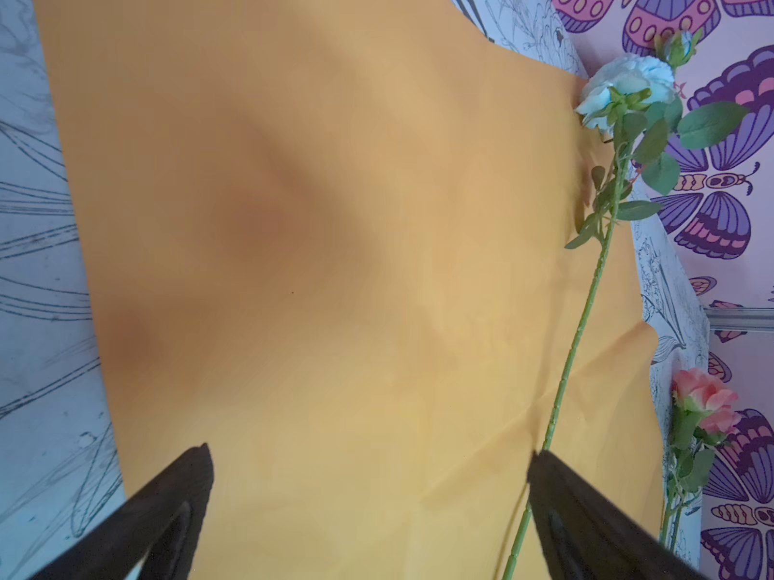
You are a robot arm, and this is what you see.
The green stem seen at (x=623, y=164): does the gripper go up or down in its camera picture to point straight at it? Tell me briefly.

It's up.

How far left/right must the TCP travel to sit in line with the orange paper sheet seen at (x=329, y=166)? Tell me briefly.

Looks like 18 millimeters to the left.

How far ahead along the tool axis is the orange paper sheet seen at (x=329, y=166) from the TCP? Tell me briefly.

Roughly 122 millimeters.

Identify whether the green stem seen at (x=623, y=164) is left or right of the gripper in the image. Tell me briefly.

Hmm, right.

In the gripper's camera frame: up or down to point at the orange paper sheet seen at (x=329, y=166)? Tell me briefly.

That's a move up.

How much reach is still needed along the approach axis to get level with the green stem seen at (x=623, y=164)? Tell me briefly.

269 millimeters more.

